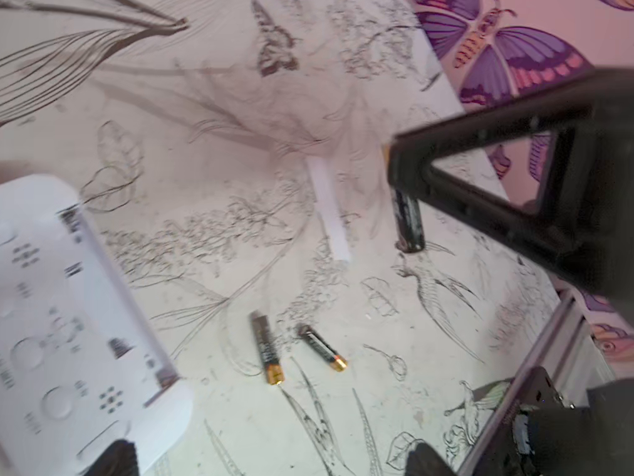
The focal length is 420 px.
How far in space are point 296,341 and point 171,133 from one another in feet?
0.566

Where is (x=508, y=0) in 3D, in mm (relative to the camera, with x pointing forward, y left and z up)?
(639, -274, 324)

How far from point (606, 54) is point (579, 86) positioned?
563 mm

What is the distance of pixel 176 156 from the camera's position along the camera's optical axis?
300 millimetres

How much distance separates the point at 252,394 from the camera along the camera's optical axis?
27.9 centimetres

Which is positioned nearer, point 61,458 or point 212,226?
point 61,458

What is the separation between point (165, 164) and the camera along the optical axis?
11.42 inches

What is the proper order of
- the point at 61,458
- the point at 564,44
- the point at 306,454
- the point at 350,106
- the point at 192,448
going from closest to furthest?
1. the point at 61,458
2. the point at 192,448
3. the point at 306,454
4. the point at 350,106
5. the point at 564,44

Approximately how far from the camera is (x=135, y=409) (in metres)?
0.185

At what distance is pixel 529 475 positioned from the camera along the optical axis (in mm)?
444

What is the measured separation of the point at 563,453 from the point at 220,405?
340 mm

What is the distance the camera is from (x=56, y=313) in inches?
6.90

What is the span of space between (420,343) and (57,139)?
34.3 cm

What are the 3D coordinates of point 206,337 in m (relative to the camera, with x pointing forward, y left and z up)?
(0.270, 0.074, -0.060)

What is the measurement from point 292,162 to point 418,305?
184 millimetres

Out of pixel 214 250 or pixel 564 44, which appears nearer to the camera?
pixel 214 250

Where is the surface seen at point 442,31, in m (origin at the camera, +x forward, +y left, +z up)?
(0.708, -0.200, 0.317)

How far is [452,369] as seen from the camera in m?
0.437

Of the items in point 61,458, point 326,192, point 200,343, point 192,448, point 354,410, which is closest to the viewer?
point 61,458

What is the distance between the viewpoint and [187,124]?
0.314 metres

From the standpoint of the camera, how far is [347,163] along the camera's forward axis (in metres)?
0.434

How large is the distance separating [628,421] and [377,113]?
359mm

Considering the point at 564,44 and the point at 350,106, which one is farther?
the point at 564,44
